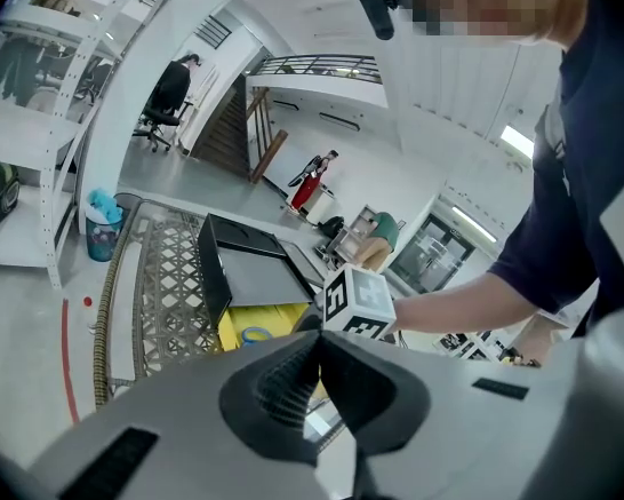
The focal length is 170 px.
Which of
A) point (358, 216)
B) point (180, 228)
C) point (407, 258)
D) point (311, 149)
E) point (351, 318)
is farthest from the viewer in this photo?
point (407, 258)

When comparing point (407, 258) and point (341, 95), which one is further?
point (407, 258)

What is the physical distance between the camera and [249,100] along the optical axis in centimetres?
412.2

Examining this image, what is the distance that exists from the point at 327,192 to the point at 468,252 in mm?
4725

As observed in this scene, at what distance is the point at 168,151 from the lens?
6.063 feet

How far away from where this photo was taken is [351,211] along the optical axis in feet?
11.91

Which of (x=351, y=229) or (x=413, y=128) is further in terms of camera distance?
(x=351, y=229)

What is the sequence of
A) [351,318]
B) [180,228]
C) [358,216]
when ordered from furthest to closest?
[358,216], [180,228], [351,318]

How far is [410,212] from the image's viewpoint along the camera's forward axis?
303.2 centimetres

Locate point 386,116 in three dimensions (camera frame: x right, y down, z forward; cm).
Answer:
(121.5, -220.4, 225.7)

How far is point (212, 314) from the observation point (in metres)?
0.27

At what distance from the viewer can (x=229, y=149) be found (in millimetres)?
3064

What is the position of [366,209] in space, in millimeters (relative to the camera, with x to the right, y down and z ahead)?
(1117, -827, 3404)

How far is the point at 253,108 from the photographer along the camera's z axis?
3813mm

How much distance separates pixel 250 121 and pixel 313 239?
4083 mm

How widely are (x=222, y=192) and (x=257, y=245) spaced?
1.87 m

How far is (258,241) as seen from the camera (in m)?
0.43

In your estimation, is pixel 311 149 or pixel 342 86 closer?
pixel 342 86

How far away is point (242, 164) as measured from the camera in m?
3.35

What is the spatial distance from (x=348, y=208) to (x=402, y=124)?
1.98 meters

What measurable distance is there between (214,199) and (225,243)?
1587 mm

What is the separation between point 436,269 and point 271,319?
5961mm

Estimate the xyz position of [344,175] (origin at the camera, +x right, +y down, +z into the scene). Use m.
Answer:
(0.743, -1.715, 3.738)
